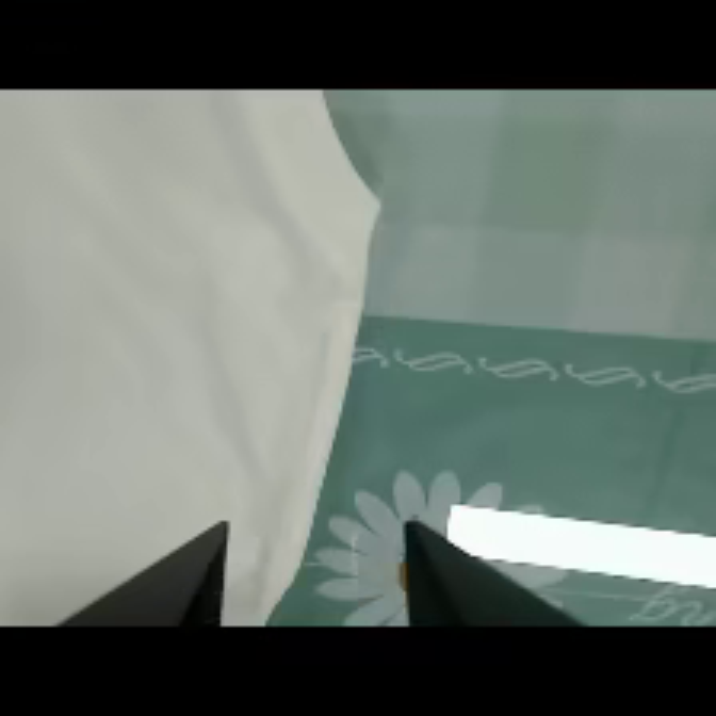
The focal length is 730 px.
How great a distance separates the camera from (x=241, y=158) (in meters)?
0.295

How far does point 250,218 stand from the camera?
1.006 feet

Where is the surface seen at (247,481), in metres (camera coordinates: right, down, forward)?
(-0.032, 0.042, 0.371)

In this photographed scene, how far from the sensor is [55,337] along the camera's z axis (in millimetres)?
341

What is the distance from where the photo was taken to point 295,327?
1.076ft

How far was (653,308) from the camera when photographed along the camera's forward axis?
30.6cm

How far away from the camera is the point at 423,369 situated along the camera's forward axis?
13.03 inches

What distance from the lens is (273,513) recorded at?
0.376m

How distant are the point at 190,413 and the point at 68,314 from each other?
72 millimetres

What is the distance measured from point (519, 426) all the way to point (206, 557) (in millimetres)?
211

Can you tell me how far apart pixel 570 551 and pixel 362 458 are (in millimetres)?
113

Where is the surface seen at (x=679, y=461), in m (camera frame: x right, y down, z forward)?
(0.169, 0.029, 0.337)

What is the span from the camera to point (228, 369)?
341mm

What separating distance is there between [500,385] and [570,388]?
3.1 centimetres

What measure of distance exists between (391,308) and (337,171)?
6.3 cm

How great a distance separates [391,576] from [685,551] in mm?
142

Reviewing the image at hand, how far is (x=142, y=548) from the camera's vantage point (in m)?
0.387

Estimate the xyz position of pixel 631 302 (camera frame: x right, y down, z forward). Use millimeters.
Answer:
(134, -40, 306)
